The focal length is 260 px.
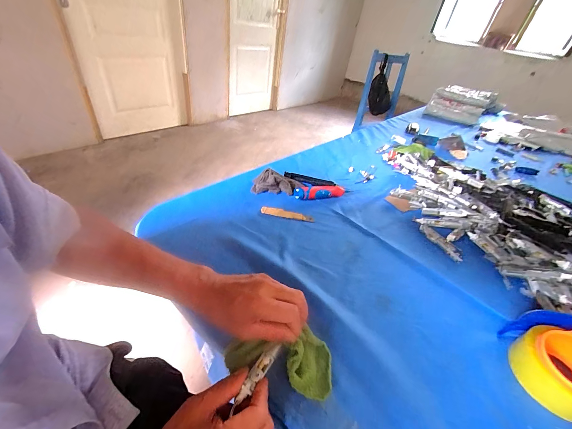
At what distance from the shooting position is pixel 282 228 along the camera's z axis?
540 millimetres

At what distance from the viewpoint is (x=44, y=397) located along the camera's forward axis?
0.873 feet

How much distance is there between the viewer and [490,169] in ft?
2.99

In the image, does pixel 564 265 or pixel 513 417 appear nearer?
pixel 513 417

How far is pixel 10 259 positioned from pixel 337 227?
495 millimetres

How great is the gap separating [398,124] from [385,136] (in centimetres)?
27.7

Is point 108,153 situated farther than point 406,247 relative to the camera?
Yes

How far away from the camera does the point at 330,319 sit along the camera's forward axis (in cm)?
38.3

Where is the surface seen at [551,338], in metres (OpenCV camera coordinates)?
(0.367, 0.171, 0.360)

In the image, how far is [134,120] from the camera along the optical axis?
6.843ft

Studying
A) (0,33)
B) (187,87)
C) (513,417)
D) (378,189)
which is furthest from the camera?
(187,87)

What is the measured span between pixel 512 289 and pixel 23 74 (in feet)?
8.23

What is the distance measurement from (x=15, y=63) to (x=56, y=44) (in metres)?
0.25

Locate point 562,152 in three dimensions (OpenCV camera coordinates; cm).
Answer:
(119.8, -26.8, 112.6)

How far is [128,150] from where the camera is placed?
2039 mm

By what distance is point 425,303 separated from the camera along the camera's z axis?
0.43 m

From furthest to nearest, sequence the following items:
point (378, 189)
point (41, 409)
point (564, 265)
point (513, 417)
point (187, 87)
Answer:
point (187, 87) > point (378, 189) > point (564, 265) > point (513, 417) > point (41, 409)

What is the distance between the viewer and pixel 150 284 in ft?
1.08

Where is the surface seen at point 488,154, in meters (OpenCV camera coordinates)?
(0.794, -0.237, 1.020)

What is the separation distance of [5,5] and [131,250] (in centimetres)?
207.8

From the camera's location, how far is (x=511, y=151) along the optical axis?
107.4cm

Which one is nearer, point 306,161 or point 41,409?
point 41,409

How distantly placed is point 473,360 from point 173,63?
2678mm
